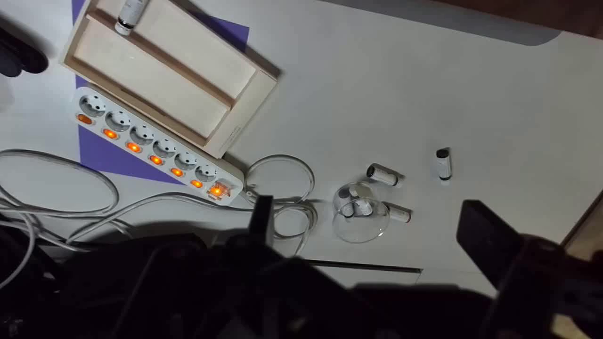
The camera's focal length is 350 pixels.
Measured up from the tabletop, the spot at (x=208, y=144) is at 2.0 centimetres.
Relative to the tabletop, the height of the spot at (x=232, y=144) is 0.0 centimetres.
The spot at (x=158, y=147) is 2.1 centimetres above the tabletop.
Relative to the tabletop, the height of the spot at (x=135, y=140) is 3.1 centimetres.
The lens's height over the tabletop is 57.3 centimetres.
